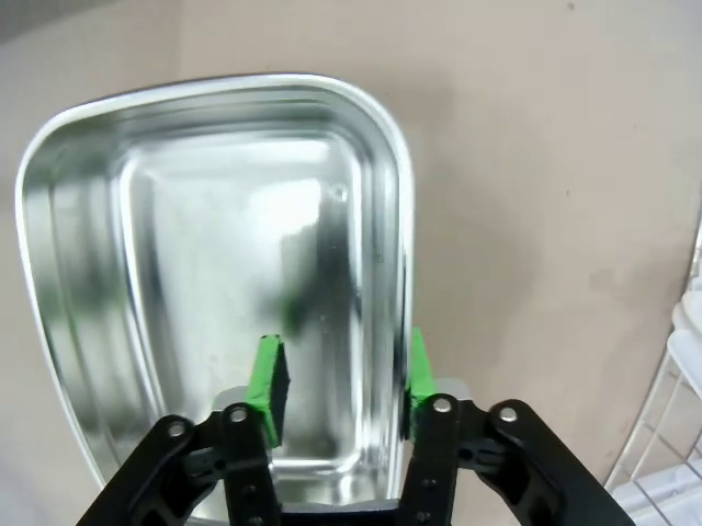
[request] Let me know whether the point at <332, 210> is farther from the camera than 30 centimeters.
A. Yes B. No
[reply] B
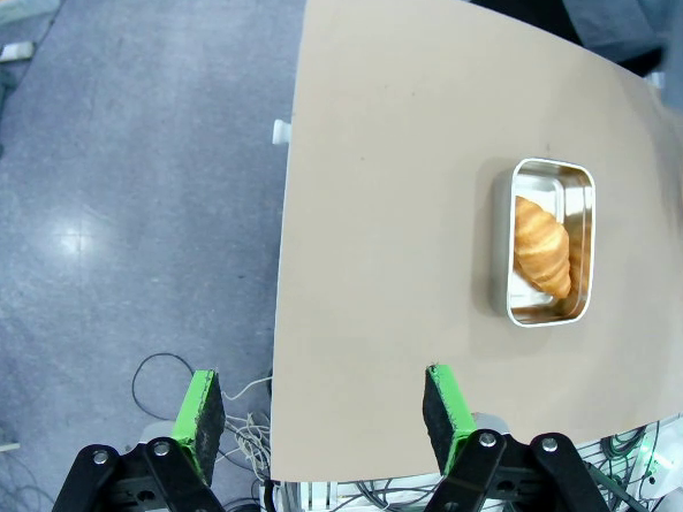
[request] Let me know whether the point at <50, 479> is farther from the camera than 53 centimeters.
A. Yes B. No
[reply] A
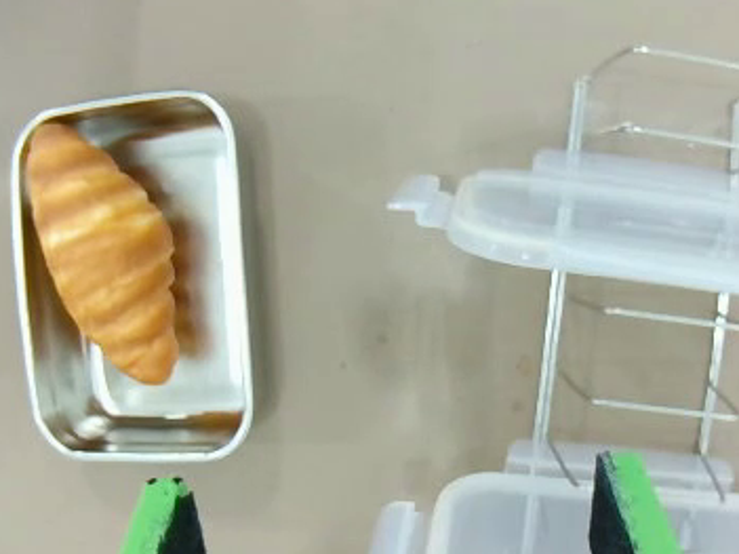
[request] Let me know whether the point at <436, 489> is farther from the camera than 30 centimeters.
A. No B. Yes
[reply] B
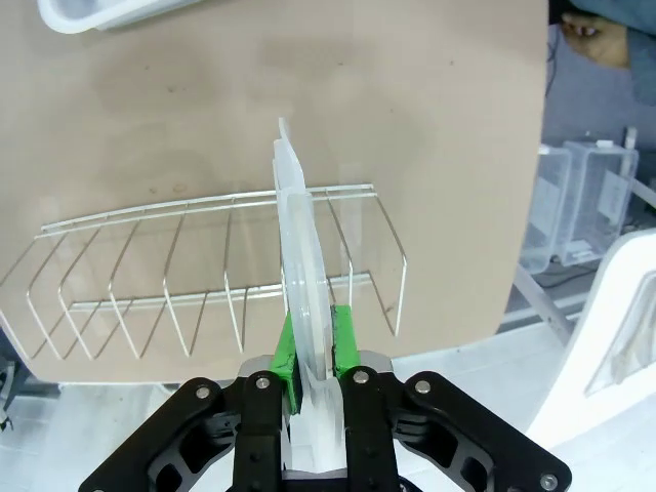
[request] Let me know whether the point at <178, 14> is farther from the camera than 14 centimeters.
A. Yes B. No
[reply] A
